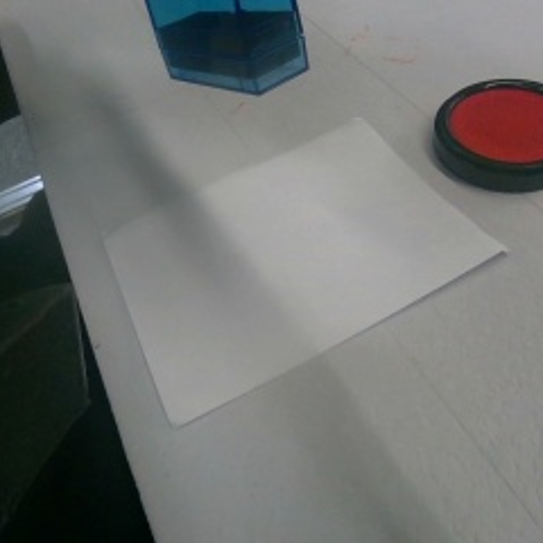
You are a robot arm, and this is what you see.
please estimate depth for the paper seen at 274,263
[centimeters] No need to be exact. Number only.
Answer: 22
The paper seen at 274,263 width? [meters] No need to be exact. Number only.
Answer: 0.15
